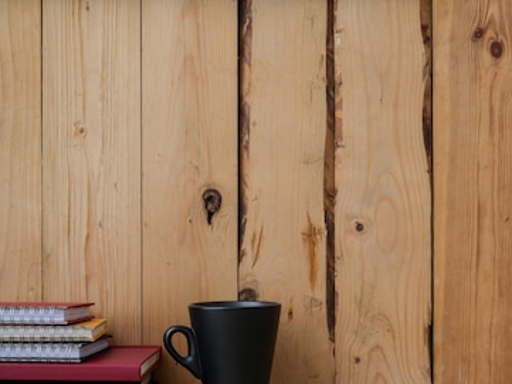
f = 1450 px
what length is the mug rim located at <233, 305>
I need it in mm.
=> 94
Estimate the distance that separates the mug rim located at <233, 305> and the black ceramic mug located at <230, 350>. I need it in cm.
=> 8.7
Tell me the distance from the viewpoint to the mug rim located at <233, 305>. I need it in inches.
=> 58.7
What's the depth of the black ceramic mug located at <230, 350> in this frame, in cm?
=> 141.6
